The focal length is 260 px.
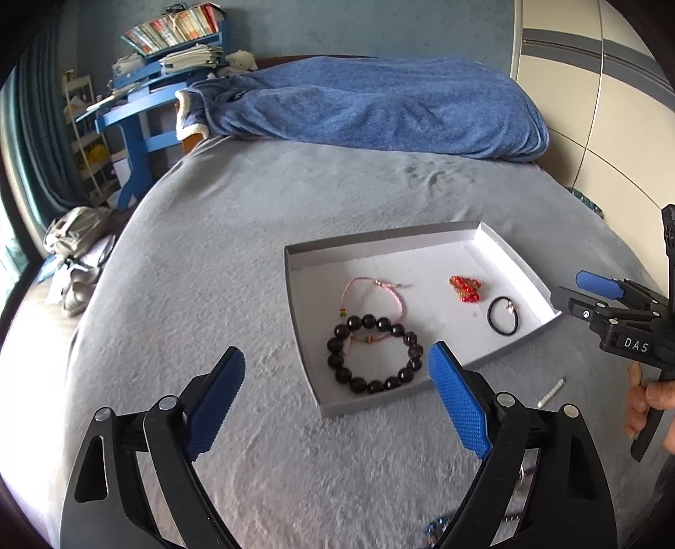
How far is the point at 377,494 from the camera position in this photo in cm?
14.4

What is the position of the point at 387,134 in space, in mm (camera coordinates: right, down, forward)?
(161, -470, 743)

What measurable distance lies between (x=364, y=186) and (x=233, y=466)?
0.49 meters

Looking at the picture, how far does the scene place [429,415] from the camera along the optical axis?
0.623ft

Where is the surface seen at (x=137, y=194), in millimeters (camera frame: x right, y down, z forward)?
(-1305, -551, 1257)

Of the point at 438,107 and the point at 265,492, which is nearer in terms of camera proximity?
the point at 265,492

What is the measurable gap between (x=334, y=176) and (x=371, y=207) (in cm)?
14.9

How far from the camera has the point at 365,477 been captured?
0.15 metres

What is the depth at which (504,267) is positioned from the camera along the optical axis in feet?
1.03

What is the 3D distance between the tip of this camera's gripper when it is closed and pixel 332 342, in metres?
0.10

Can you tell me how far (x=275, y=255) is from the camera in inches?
13.22

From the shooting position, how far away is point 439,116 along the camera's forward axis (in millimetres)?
734

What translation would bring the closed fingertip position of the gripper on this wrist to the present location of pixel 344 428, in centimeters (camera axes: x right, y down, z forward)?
(0.6, 8.5, 5.4)

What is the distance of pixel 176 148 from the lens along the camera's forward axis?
1.32 m

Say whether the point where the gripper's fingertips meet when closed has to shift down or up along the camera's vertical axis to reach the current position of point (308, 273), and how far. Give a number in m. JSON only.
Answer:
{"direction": "up", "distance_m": 0.041}

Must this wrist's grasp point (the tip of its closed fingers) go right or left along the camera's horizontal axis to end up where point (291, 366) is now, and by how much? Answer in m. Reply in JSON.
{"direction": "left", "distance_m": 0.042}

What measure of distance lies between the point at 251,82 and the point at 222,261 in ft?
3.09

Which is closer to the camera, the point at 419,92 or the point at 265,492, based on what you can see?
the point at 265,492

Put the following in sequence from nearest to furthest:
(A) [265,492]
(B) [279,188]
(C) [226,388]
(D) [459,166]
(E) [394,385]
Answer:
(C) [226,388] → (A) [265,492] → (E) [394,385] → (B) [279,188] → (D) [459,166]

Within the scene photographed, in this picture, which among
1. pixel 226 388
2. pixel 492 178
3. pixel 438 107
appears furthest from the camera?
pixel 438 107

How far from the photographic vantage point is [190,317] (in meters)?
0.25

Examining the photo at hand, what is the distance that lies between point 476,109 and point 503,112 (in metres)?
0.11

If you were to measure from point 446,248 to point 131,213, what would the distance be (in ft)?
5.49

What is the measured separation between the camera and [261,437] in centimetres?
17.5

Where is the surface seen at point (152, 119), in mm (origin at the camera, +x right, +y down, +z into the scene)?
(-1254, -1079, 1174)

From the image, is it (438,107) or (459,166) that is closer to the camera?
(459,166)

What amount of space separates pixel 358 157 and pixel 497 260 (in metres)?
0.48
